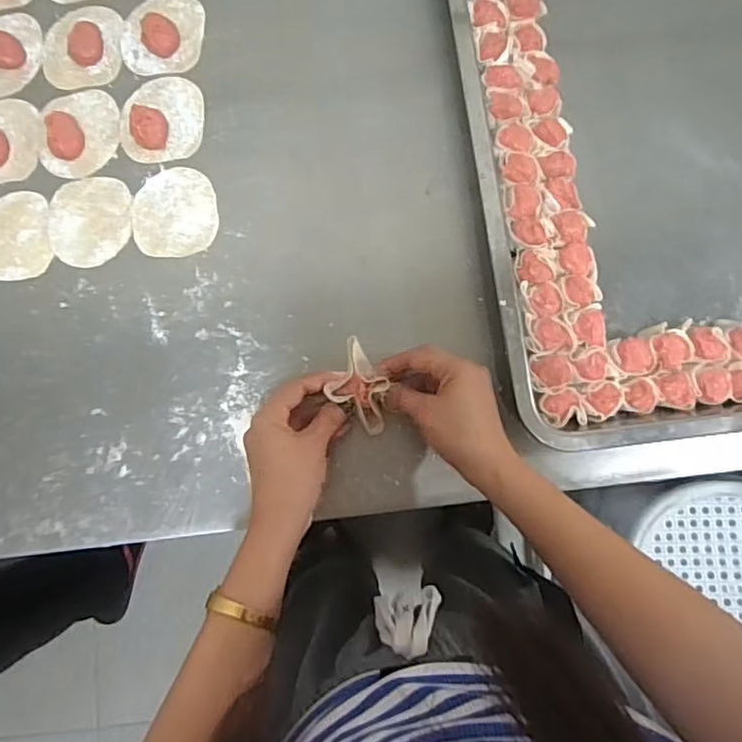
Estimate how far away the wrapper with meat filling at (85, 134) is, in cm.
56.2
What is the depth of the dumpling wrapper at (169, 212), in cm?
54.6
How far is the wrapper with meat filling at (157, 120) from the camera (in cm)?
55.5
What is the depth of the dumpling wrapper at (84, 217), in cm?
55.0
